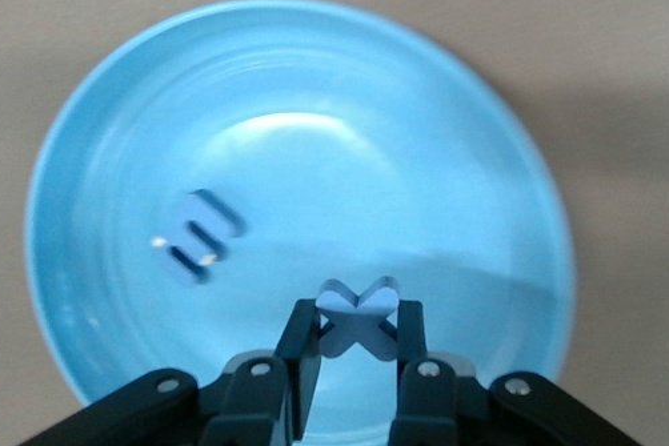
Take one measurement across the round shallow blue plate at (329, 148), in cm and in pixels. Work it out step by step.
Real size ~ 18.6 cm
Edges: (28, 207), (551, 181)
Size in pixels = sqrt((551 - 28)**2 + (207 - 181)**2) = 524 px
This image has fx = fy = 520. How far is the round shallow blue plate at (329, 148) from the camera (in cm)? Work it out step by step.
Distance = focal length * real size / size in pixels = 520 * 18.6 / 524 = 18.5 cm
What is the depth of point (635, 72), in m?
0.181
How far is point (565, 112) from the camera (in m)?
0.186
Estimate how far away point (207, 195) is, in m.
0.201
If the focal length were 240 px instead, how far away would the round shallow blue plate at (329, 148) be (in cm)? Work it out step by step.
Distance = focal length * real size / size in pixels = 240 * 18.6 / 524 = 8.5 cm
